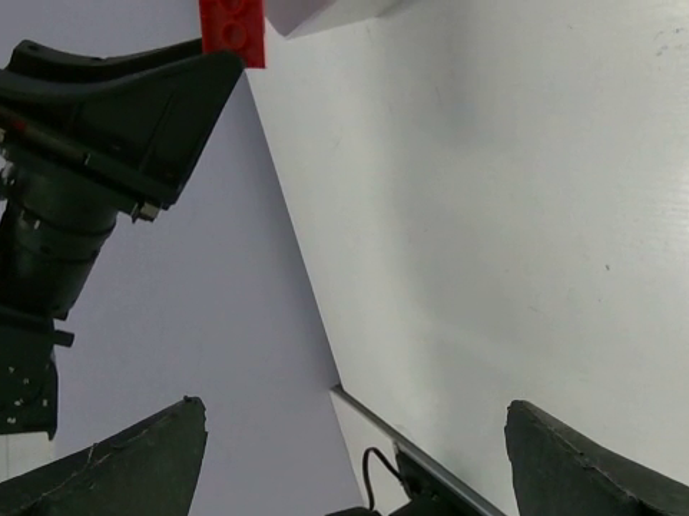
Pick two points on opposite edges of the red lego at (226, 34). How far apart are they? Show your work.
Actual span: about 3.0 cm
Edge pixels: (202, 34), (262, 34)
Span in pixels = 262 - 202 = 60 px
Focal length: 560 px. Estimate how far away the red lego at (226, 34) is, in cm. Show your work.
Depth = focal length * actual span / span in pixels = 560 * 3.0 / 60 = 28.0 cm
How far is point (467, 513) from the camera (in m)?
0.594
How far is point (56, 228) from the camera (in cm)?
31.6
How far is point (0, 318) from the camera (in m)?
0.335
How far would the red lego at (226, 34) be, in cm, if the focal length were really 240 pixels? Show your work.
Depth = focal length * actual span / span in pixels = 240 * 3.0 / 60 = 12.0 cm
